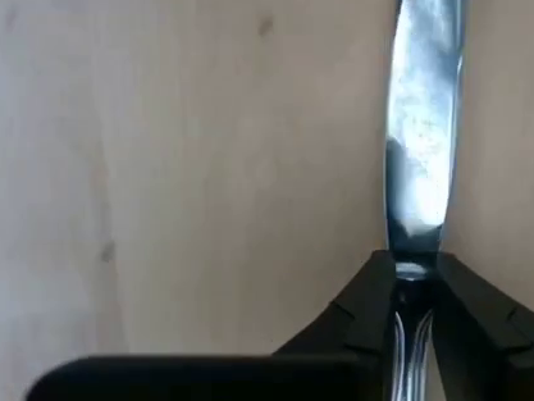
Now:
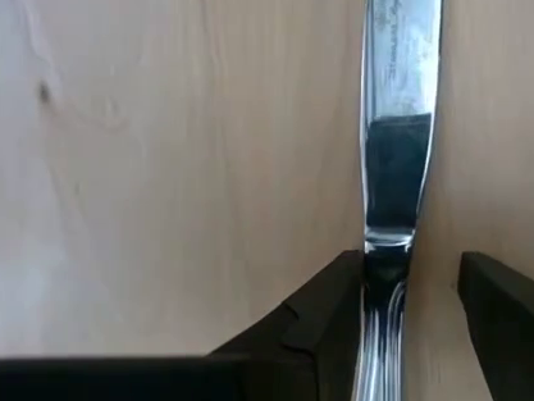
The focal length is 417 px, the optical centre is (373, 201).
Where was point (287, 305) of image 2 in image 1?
on the gripper
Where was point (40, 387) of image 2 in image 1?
on the gripper
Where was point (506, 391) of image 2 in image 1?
on the gripper
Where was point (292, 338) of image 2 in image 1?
on the gripper
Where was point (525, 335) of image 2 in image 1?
on the gripper
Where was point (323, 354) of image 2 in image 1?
on the gripper
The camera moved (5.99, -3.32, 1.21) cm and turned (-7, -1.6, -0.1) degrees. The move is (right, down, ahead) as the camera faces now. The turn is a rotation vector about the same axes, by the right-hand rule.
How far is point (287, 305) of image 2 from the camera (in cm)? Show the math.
In image 1: it moves with the camera, so can't triangulate
Estimated depth ≈ 7.3 cm
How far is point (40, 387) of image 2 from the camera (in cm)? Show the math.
In image 1: it moves with the camera, so can't triangulate
Estimated depth ≈ 3.3 cm
